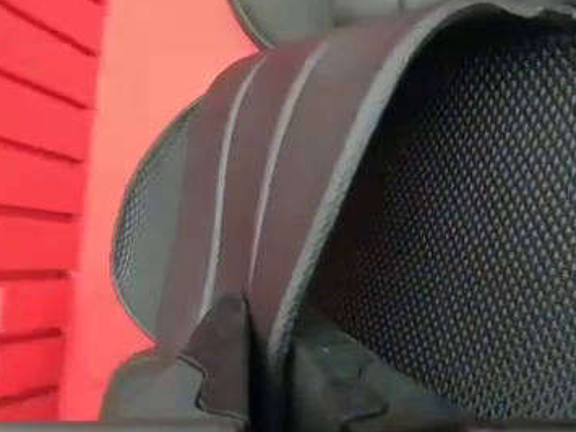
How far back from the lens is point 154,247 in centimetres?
18.6 centimeters
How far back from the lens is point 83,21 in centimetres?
28.0 centimeters
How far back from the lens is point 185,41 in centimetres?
28.1 centimeters
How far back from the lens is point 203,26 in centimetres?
27.8 centimeters
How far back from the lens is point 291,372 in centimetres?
7.9 centimeters
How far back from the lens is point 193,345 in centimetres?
7.6 centimeters
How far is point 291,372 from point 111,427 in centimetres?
4.8 centimeters
